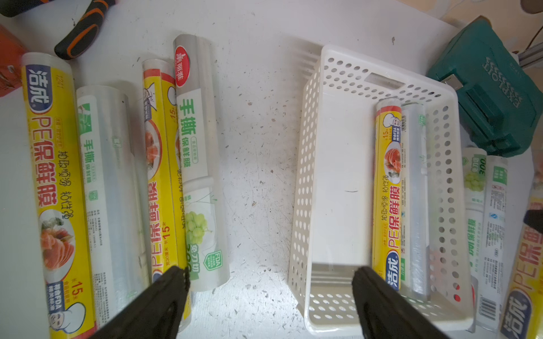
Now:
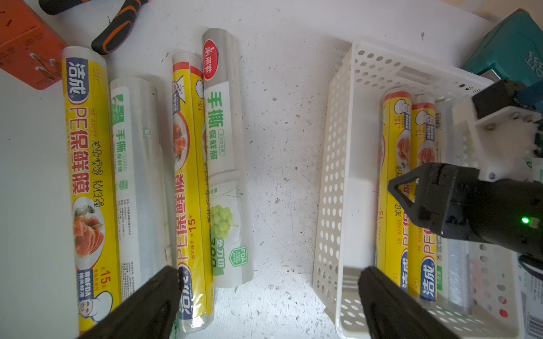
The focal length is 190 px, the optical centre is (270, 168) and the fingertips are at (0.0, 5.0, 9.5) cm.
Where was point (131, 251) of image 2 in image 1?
[103, 261]
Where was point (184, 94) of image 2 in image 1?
[155, 102]
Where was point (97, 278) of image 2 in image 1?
[68, 290]
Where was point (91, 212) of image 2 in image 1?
[60, 224]
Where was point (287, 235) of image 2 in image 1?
[263, 236]
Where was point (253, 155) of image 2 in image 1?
[229, 159]
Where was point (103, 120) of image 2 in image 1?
[70, 130]
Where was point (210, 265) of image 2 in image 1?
[186, 270]
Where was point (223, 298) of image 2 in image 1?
[201, 300]
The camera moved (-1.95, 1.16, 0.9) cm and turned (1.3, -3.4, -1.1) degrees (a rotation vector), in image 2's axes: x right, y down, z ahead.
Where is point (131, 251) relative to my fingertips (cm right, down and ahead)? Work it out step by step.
Match in image 1: (103, 261)
Lens distortion: small
Corrected for the turn = (103, 261) rotated by (-1.3, 3.4, 1.1) degrees = (119, 259)
Shift in x = 119 − 131 = -12 px
Pixels from centre = 119 − 270 = -151 px
Depth = (focal length × move right − pixels from centre × move ahead) / shift = (190 × (-1.95) − (-151) × 0.9) / (-12) = (-370.5 − (-135.9)) / (-12) = -234.6 / (-12) = 19.6 cm
Right of the camera ≈ -14.4 cm
Down from the camera ≈ 8.0 cm
From the fingertips = (right, down, depth) − fingertips = (-14.4, 8.0, 19.6) − (0.0, 5.0, 9.5) = (-14.4, 3.0, 10.1) cm
Would closing now pinch that exact spot? no
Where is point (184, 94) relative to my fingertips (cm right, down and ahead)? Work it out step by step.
Match in image 1: (155, 102)
Lens distortion: small, but non-square pixels can throw off triangulation
Depth ≈ 23.5 cm
Right of the camera ≈ -10.7 cm
Down from the camera ≈ -8.6 cm
From the fingertips = (right, down, depth) − fingertips = (-10.7, -8.6, 23.5) − (0.0, 5.0, 9.5) = (-10.7, -13.6, 14.0) cm
Would closing now pinch that exact spot? no
